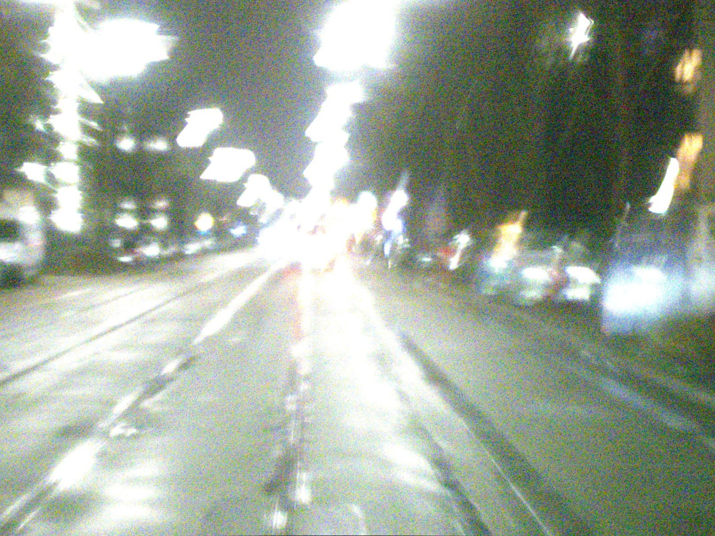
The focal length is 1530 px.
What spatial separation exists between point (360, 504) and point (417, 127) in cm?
6590

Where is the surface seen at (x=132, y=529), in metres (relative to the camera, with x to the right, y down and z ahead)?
(-1.19, 1.37, 8.10)

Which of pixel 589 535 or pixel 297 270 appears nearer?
pixel 589 535

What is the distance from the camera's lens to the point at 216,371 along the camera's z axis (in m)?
16.3

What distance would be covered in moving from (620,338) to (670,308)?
1653 millimetres

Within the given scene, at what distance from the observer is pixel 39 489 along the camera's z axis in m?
9.31

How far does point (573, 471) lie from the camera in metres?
10.0

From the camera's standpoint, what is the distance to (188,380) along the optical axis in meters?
15.3

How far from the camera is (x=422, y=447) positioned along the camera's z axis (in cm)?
1100

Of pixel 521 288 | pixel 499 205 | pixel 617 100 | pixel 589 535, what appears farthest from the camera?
pixel 499 205

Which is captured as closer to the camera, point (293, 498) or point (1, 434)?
point (293, 498)

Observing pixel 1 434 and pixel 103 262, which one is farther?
pixel 103 262

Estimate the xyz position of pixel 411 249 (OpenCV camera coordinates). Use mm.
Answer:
(2666, -922, 75295)

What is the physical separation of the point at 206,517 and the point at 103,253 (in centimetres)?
5893

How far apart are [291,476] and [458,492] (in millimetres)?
1062

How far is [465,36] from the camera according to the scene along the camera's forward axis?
148 feet

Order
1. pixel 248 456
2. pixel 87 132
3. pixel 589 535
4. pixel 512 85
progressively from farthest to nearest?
pixel 87 132 > pixel 512 85 > pixel 248 456 > pixel 589 535

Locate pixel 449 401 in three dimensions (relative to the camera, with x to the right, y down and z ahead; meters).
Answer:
(0.85, 1.23, 14.21)

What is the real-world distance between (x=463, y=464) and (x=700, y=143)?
1772 inches

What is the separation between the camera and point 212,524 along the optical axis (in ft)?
26.2

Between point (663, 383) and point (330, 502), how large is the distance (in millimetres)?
8718

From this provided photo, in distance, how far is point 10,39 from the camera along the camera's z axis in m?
39.2

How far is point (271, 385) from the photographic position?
1521 centimetres
